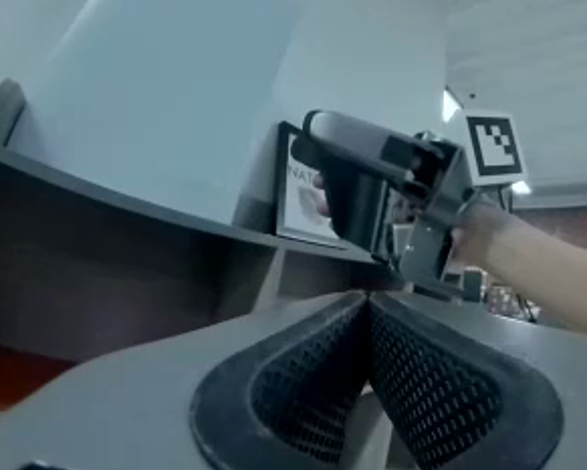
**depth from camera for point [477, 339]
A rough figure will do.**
I'd say 8cm.

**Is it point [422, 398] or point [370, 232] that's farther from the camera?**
That's point [370, 232].

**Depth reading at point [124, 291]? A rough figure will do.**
The camera is 39cm from point [124, 291].

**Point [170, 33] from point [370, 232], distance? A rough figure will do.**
Roughly 31cm in a straight line.

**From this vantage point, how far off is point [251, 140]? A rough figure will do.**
About 35cm from the camera.

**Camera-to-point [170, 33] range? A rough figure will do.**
Roughly 29cm.

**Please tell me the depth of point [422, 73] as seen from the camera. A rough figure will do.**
It's about 81cm away.

